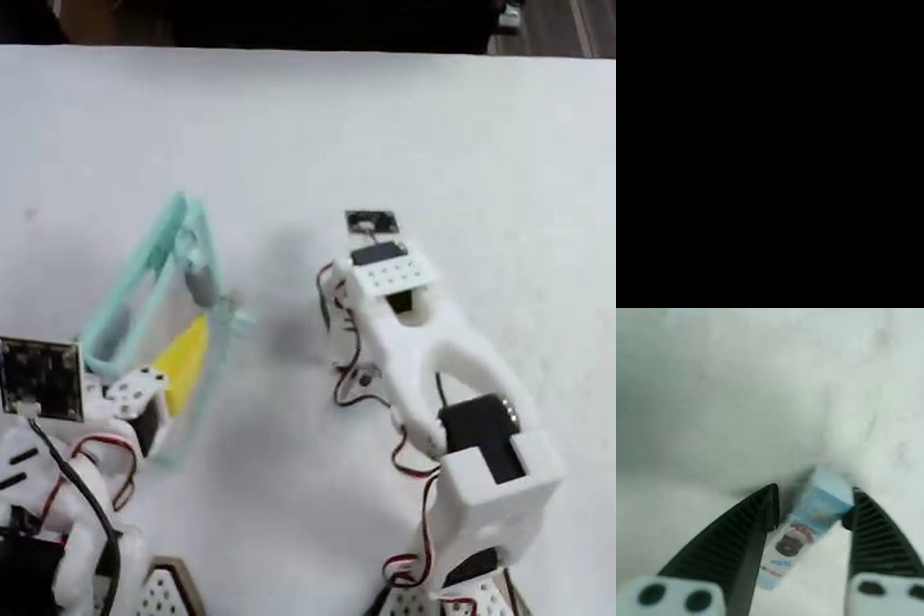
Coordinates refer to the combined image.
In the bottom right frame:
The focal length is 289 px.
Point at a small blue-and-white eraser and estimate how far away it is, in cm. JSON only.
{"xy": [806, 520], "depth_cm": 12.9}
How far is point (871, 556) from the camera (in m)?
0.094
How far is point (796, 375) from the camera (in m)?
0.125
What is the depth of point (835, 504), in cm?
12.4
